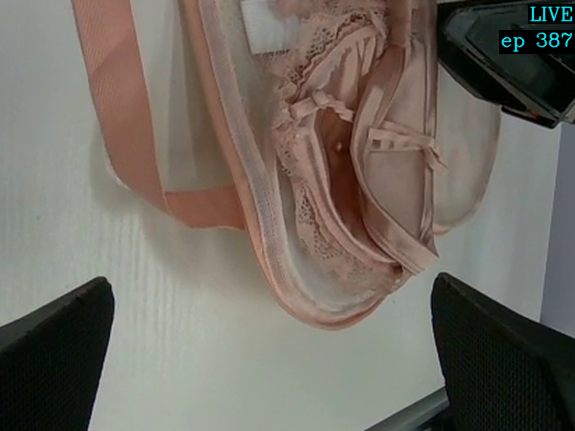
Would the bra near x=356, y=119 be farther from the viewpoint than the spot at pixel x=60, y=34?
Yes

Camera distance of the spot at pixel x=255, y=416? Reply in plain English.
29.6cm.

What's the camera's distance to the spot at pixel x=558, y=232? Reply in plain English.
Maybe 78.1cm.

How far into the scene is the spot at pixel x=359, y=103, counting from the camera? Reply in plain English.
Its depth is about 26.8cm.

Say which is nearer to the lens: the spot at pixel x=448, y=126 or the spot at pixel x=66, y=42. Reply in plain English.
The spot at pixel x=66, y=42 is in front.

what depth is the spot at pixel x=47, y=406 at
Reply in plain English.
10.5cm.

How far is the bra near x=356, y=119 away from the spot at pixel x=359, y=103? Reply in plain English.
Around 0.8cm, point to point.

